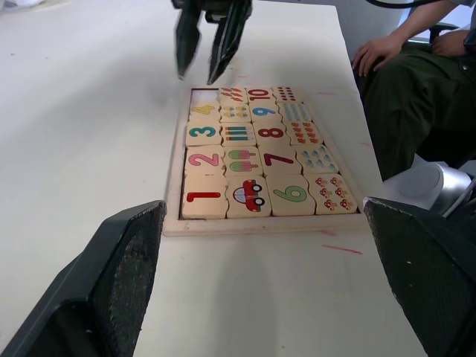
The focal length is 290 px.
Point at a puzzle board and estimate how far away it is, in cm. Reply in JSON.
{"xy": [258, 166], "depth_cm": 21.3}
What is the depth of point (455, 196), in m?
0.380
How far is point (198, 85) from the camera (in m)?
0.323
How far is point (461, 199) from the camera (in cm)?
37.9
